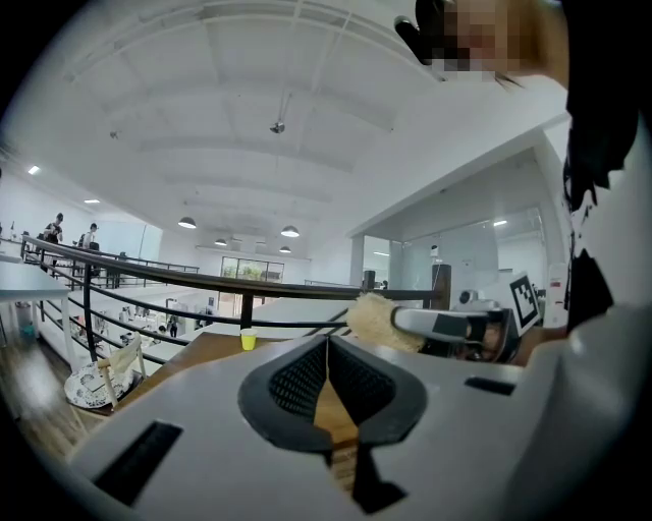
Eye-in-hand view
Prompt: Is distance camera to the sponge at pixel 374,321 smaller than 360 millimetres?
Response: yes

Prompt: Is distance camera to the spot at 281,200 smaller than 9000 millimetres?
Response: yes

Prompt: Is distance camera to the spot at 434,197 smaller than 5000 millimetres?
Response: yes

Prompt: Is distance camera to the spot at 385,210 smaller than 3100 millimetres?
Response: yes

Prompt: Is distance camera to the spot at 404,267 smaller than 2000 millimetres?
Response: no

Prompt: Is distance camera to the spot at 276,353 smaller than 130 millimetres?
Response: yes

